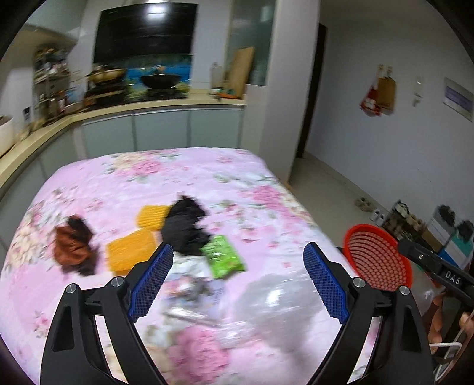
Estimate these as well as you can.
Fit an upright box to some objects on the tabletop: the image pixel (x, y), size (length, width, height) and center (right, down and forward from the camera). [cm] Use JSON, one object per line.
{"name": "black cloth", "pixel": [179, 230], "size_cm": [6.1, 5.7, 5.4], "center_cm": [-6.5, 5.3, 23.6]}

